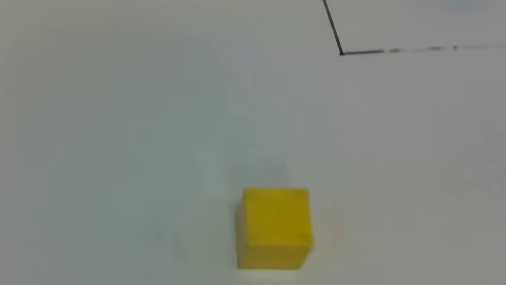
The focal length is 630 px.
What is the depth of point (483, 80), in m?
0.493
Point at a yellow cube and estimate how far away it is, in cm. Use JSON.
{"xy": [274, 235], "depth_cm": 37.2}
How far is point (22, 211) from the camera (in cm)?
42.3
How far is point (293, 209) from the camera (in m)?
0.380
